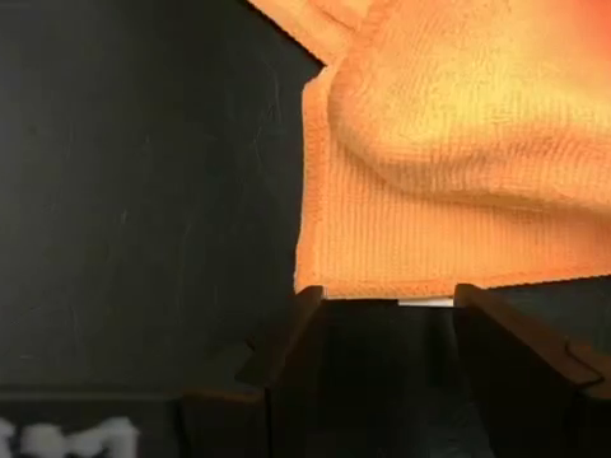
Which is farther out, the point at [31, 395] or the point at [379, 346]? Use a full sentence.
From the camera's viewpoint, the farther of the point at [31, 395] and the point at [379, 346] is the point at [379, 346].
Which is farther out, the point at [593, 319] or the point at [120, 267]? Use a full sentence.
From the camera's viewpoint, the farther of the point at [593, 319] and the point at [120, 267] is the point at [120, 267].
Which is farther out, the point at [276, 423] or the point at [29, 335]? Use a full sentence.
From the camera's viewpoint, the farther of the point at [276, 423] and the point at [29, 335] is the point at [29, 335].
Tell me the distance from the viewpoint to the point at [341, 374]. No need to be exact. Use a full sentence.
The distance from the camera to the point at [341, 374] comes out to 124 millimetres.
Based on this photo, what's the distance between the point at [276, 423] and the point at [593, 319]? No need to be exact. Use a full sentence.
The straight-line distance between the point at [276, 423] and the point at [593, 319] is 108 millimetres.
Say how far the point at [29, 335] is from the point at [31, 395]. No need to be exact. Use a full sentence.
The point at [31, 395] lies at a distance from the point at [29, 335] of about 127 millimetres.
